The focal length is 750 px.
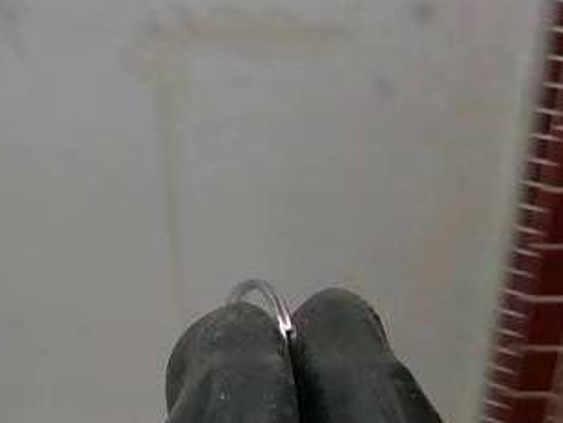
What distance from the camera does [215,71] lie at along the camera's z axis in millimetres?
628

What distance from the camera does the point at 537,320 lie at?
66.4cm

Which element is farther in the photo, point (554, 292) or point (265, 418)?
point (554, 292)

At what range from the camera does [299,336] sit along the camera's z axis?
8.8cm

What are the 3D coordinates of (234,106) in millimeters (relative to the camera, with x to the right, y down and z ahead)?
(-42, -86, 638)

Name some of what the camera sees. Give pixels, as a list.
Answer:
- thin silver key ring (256,297)

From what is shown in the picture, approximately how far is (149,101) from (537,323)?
38.7cm

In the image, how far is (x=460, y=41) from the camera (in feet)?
2.00

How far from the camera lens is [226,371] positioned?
2.91 inches

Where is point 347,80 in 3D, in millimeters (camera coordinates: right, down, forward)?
(51, -104, 625)

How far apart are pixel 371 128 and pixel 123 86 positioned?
0.692ft

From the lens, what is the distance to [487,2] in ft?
1.96

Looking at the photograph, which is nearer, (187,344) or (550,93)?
(187,344)

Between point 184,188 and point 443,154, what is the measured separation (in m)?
0.22

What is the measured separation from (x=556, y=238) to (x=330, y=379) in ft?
1.97

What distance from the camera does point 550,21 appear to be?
593 mm

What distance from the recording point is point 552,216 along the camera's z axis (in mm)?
629

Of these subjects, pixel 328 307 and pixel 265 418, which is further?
pixel 328 307
